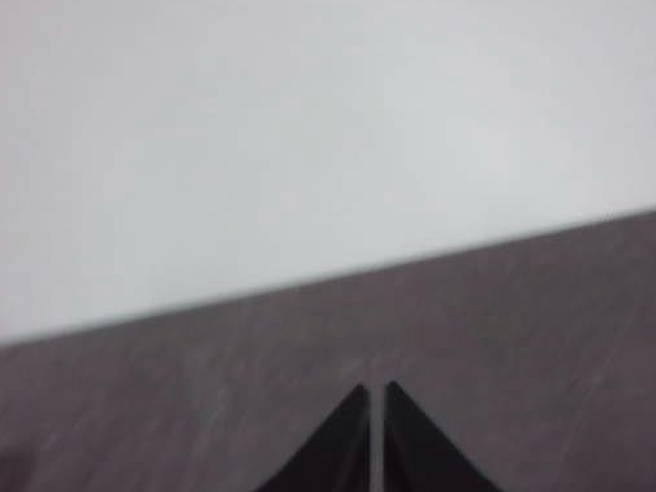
- Guess how far the surface at [76, 24] is from the lens. Give it in centimeters. A rough figure will do. Tell me briefly.
- Approximately 65 cm.
- Is it the surface at [31, 65] or the surface at [596, 367] that's closer to the camera? Answer in a sentence.
- The surface at [596, 367] sits closer.
- I'm wondering how far the surface at [76, 24] is from the surface at [93, 24]. Give it in centimeters. A rough figure will do. Tell me briefly.
- Approximately 2 cm.
- what is distance of the surface at [35, 414] to the camera
Give it in centimeters. A rough figure will do. Answer in a sentence.
- The camera is 68 cm from the surface at [35, 414].
- Report the depth value at the surface at [93, 24]. Give it in centimeters. A rough figure will do. Tell me briefly.
- Approximately 65 cm.
- What's the distance to the surface at [414, 44] from the camera position, in centimeters? A rough figure will do. Answer in a sentence.
- I'd estimate 65 cm.
